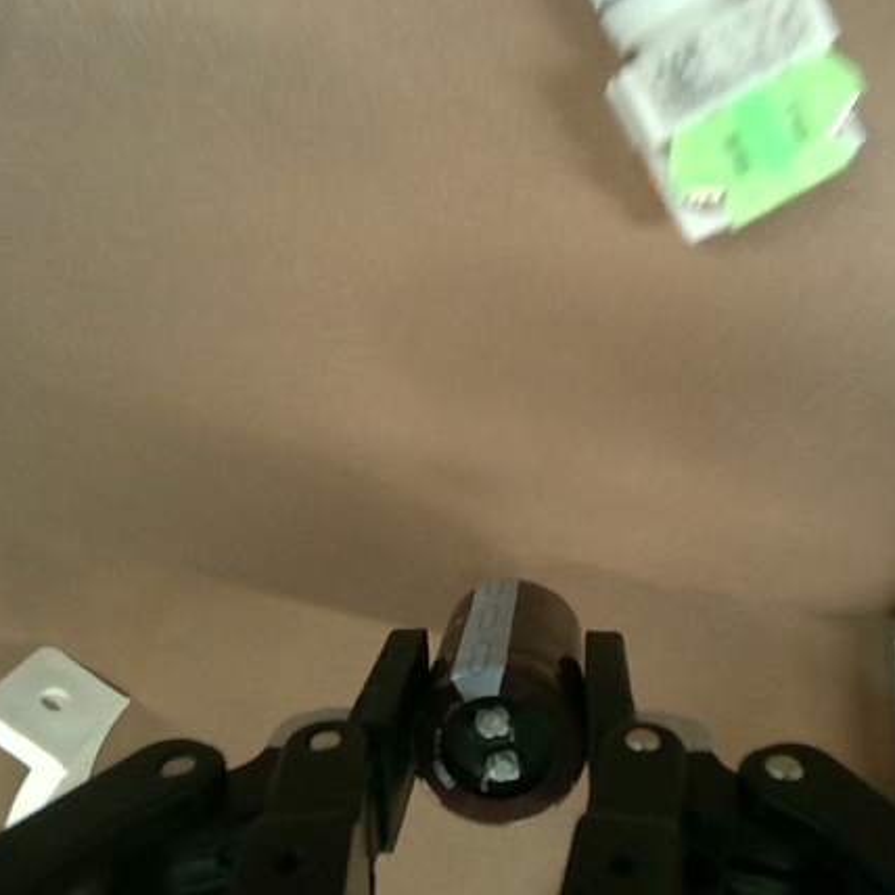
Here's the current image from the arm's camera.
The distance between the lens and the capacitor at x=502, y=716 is 13.6 cm.
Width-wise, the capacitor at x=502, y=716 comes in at 2.6 cm.
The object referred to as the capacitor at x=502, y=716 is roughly 4.7 cm long.
